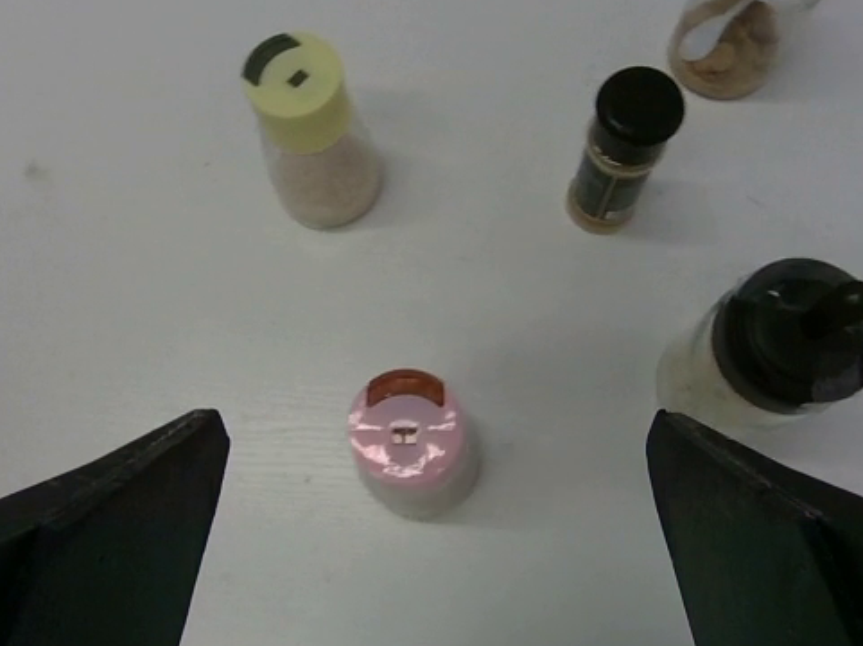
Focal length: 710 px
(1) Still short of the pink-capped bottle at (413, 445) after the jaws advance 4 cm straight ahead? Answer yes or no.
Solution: yes
